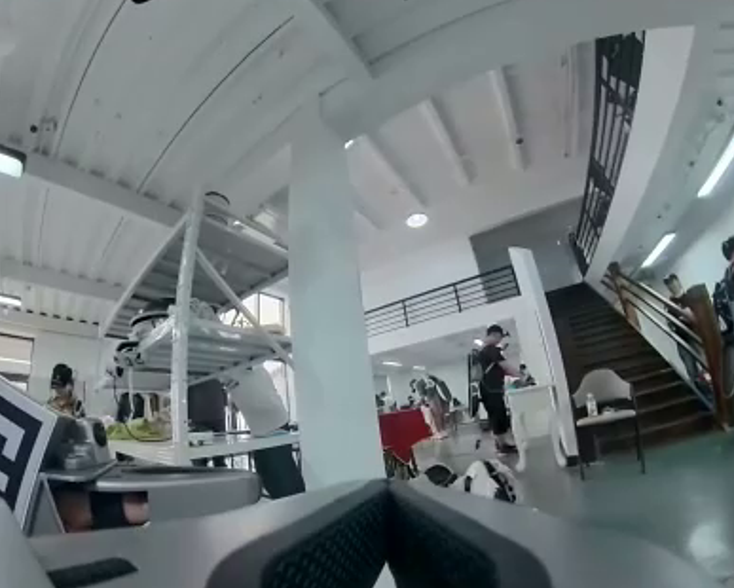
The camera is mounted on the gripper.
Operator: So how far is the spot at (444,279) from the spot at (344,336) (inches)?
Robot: 219.5 in.
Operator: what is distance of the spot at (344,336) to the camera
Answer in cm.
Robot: 109.1 cm.
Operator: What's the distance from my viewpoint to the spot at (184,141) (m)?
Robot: 1.609 m.
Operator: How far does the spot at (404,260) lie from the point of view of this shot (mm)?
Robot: 6971 mm.
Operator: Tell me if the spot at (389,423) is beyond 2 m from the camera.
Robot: Yes.
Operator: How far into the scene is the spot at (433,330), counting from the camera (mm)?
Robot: 6180 mm.
